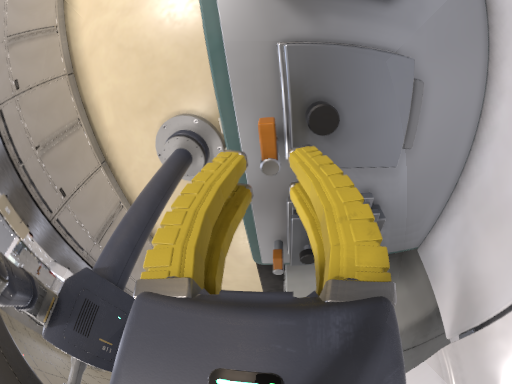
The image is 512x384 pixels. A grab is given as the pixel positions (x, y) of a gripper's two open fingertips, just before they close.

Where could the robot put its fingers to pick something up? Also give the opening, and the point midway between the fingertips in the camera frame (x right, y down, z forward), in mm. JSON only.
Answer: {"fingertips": [[297, 129], [340, 96]], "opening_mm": 47, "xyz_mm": [52, -65, 144]}

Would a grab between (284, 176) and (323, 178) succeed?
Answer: No

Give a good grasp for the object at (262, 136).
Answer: [[250, 138], [289, 134]]

